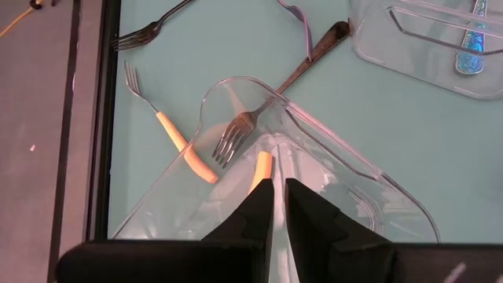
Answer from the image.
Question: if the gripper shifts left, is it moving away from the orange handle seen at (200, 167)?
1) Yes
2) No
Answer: 2

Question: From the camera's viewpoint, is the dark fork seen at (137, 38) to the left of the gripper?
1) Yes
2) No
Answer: 1

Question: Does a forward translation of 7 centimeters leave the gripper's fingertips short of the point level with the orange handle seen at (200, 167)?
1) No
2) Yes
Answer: 2

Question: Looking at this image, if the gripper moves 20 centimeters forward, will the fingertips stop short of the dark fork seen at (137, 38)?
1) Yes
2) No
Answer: 1

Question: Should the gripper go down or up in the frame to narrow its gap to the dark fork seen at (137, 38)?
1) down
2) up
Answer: 2

